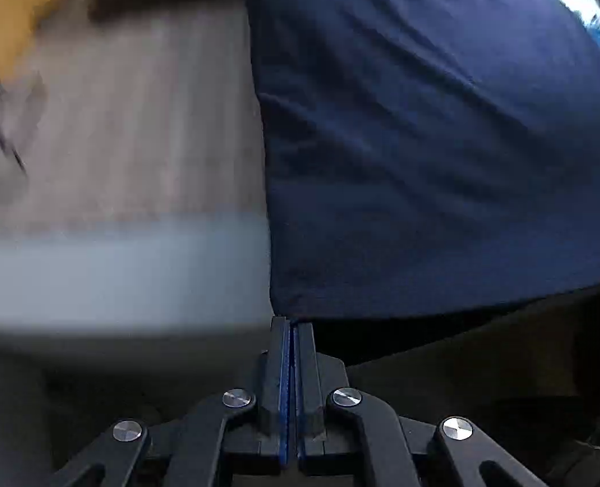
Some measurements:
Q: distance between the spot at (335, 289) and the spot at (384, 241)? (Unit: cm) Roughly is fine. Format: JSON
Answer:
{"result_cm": 4}
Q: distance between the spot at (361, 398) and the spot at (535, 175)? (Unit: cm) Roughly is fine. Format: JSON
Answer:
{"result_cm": 20}
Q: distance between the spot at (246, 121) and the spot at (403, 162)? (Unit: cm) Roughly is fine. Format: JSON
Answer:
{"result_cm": 15}
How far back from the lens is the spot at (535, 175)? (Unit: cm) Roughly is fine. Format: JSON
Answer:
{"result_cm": 19}
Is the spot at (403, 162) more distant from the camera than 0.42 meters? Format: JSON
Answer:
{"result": false}
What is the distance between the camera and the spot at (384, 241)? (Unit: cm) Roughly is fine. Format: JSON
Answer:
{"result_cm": 17}
